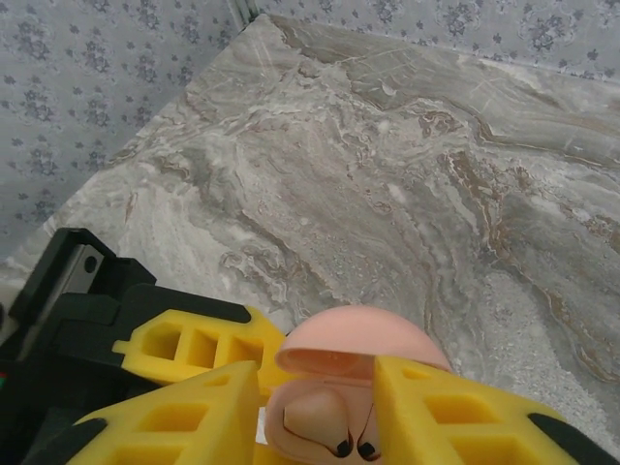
Operator: The gripper tips — how far from the lid near (336, 343)? No need to be exact.
Robot: 0.01 m
Operator: For the hand to aim right at the earbud near (315, 417), up or down according to its camera?
Robot: Down
